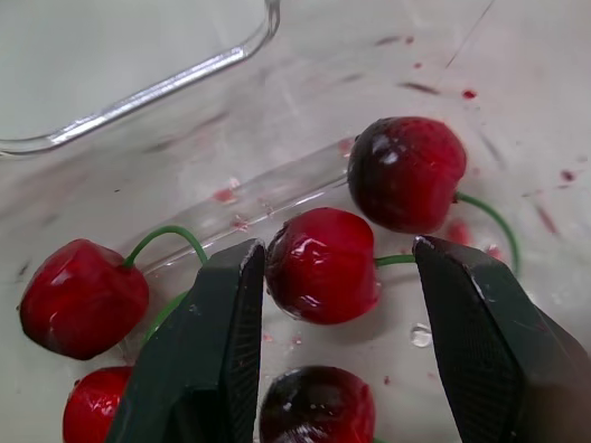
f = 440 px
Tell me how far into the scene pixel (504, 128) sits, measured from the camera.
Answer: 5.3 inches
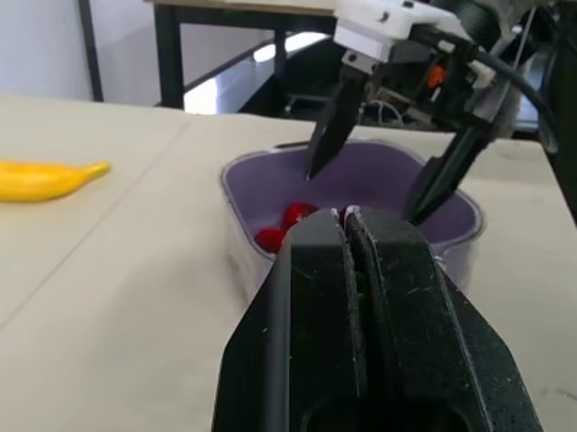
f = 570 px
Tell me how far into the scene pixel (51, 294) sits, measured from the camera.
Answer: 15.5 inches
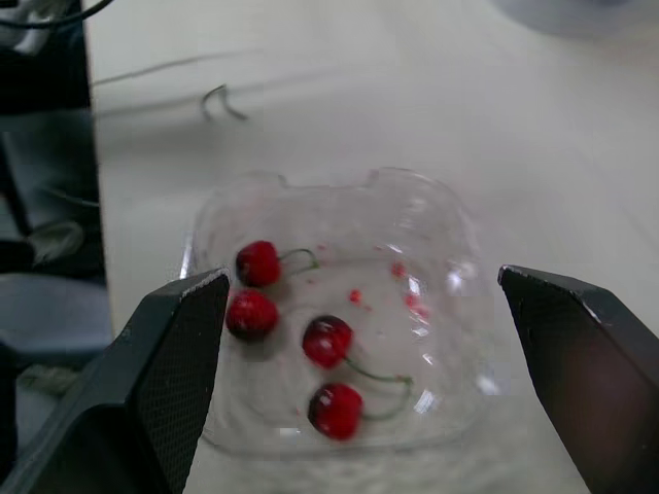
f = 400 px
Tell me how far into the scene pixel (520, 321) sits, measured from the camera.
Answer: 3.6 inches
